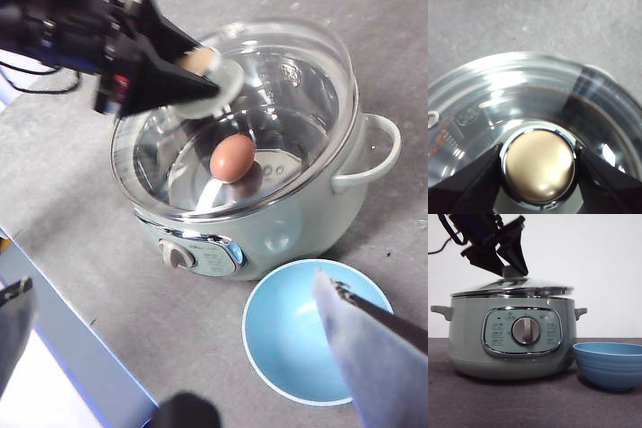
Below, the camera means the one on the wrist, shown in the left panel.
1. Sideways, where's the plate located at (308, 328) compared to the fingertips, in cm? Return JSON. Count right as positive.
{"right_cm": 12.0}
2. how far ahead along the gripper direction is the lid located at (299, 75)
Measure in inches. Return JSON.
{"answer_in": 12.7}
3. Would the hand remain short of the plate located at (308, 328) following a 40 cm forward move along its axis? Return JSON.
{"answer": false}
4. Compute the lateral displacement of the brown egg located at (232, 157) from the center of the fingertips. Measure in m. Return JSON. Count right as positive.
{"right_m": 0.056}
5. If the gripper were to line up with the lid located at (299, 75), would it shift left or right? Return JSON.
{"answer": "right"}
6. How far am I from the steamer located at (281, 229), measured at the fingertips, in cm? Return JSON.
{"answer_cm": 23.1}
